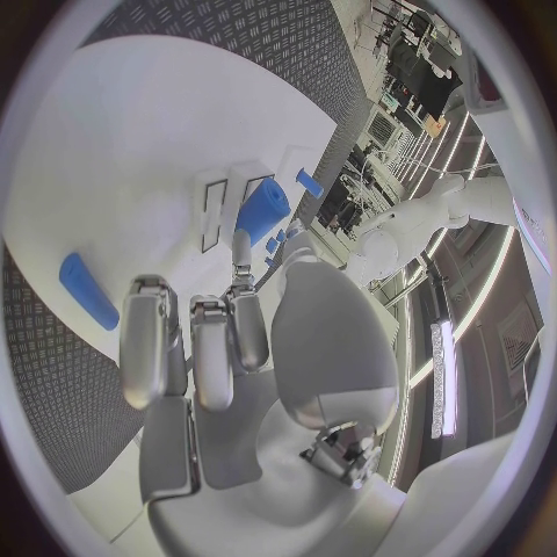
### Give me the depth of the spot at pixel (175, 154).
2.6 in.

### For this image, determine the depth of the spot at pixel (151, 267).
3.8 in.

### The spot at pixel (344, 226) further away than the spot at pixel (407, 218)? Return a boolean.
True

